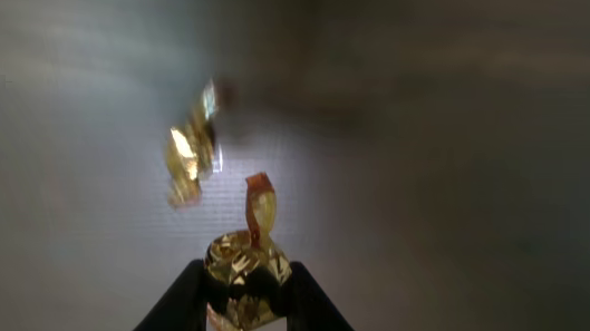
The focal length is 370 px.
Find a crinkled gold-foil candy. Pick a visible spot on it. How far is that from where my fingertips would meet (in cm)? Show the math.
Where the fingertips would meet: pixel (255, 261), depth ≈ 9.9 cm
Crinkled gold-foil candy: pixel (193, 161), depth ≈ 17.2 cm
Forward = object depth - fingertip depth = 17.2 - 9.9 = 7.3 cm
Right of the fingertips ≈ -2.9 cm
Down from the fingertips ≈ -2.5 cm
Straight-line distance = √(forward² + right² + down²) = √(7.3² + (-2.9)² + (-2.5)²) = 8.2 cm
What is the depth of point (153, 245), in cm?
18.5
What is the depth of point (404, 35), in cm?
15.9
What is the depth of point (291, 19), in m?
0.155
